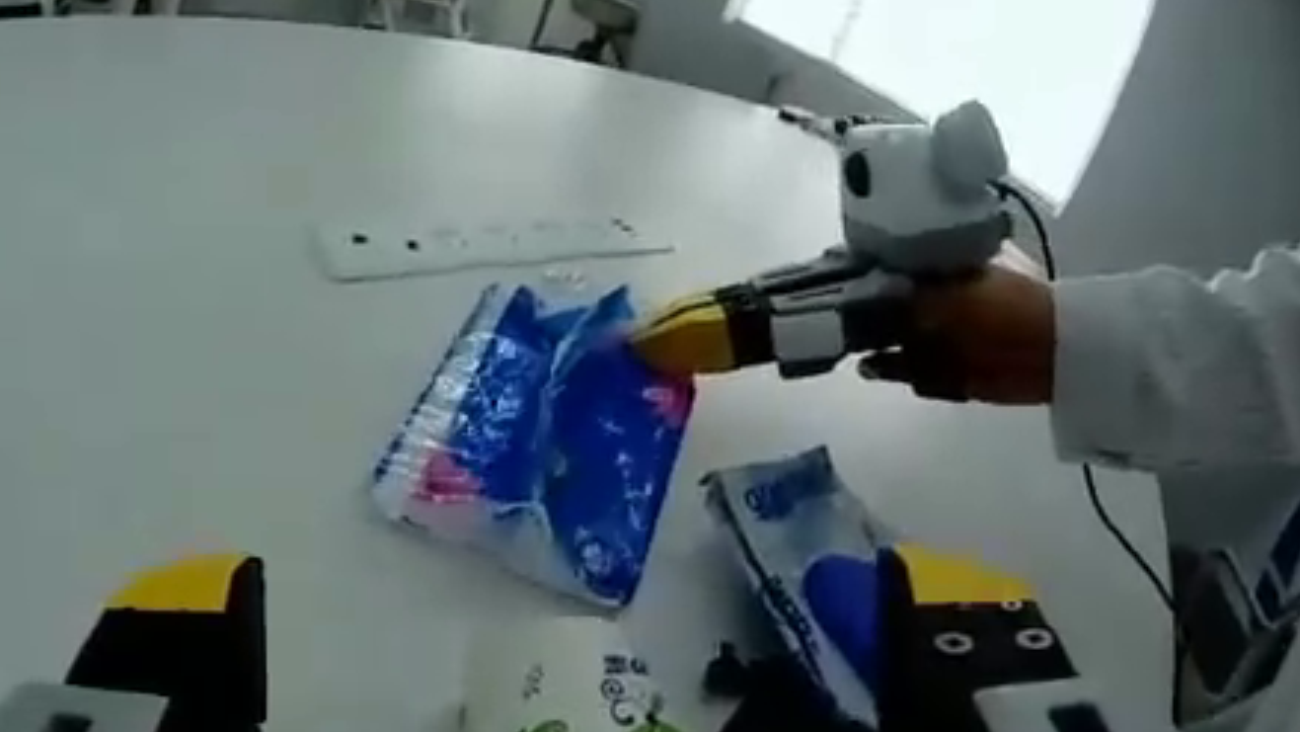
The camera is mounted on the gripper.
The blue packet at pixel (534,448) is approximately 10.5 cm in width.
